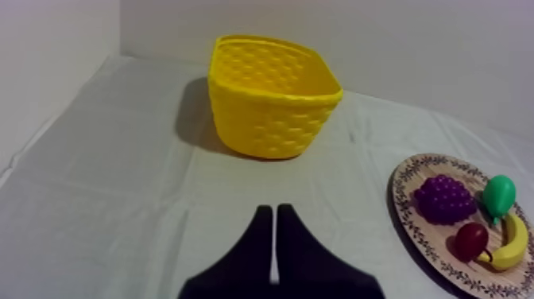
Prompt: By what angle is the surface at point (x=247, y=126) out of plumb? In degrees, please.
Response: Approx. 8 degrees.

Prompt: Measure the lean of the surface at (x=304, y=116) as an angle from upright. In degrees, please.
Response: Approx. 3 degrees.

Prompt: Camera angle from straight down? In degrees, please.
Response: Approx. 53 degrees.

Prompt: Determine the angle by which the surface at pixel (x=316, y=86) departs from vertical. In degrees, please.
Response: Approx. 15 degrees.

